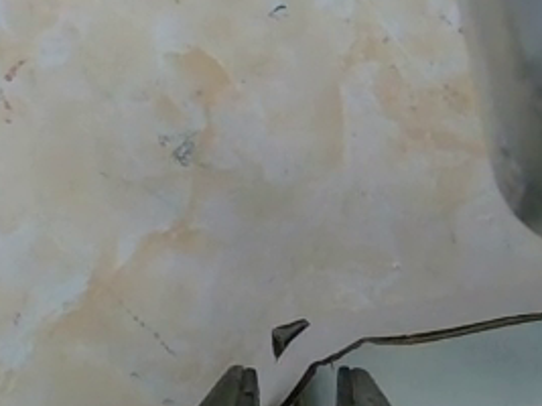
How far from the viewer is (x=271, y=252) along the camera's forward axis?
25.5 centimetres

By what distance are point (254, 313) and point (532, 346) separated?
10.3 centimetres

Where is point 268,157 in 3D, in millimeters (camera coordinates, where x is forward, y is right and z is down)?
(266, 0, -13)

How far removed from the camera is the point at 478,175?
0.892 ft

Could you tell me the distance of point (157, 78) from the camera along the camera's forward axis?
0.27 m

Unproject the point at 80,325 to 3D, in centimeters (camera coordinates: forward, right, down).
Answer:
(24.1, -5.2, 3.4)

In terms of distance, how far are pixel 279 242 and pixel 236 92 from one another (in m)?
0.05

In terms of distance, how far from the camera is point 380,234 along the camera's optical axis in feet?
0.86

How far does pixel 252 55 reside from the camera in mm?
277

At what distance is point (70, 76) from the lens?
26.8 centimetres

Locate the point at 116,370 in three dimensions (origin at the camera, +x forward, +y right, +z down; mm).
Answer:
(238, -42, 46)

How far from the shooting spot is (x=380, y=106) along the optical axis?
0.28 m

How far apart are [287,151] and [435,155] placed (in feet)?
0.15

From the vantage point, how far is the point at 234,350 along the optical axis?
243 mm

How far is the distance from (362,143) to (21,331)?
0.11m

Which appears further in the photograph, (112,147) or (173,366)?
(112,147)

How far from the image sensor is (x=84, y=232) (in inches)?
9.85

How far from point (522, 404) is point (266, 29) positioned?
6.20 inches

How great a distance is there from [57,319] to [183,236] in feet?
0.14
